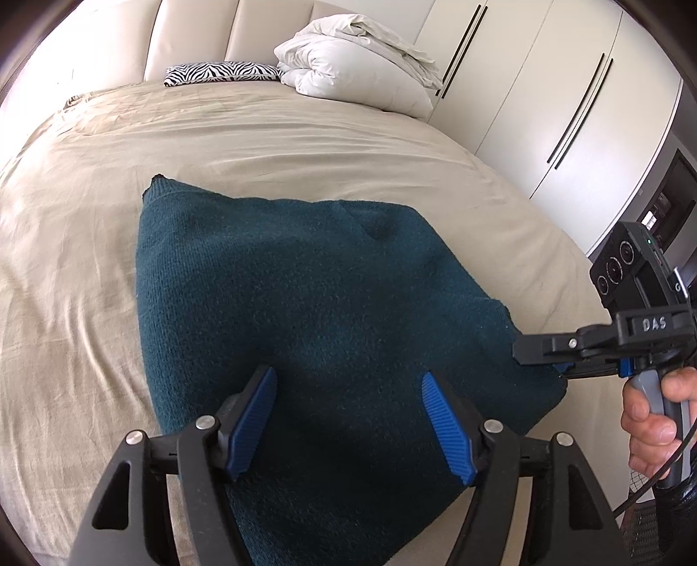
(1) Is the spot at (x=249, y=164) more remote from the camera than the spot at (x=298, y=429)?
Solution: yes
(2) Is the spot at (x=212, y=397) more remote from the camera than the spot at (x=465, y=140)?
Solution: no
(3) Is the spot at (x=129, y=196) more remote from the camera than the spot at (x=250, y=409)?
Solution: yes
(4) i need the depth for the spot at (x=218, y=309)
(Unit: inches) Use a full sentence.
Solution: In camera coordinates, the spot at (x=218, y=309) has a depth of 4.9 in.
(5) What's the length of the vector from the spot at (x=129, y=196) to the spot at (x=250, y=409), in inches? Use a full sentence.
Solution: In the real scene, the spot at (x=129, y=196) and the spot at (x=250, y=409) are separated by 10.9 in, point to point.
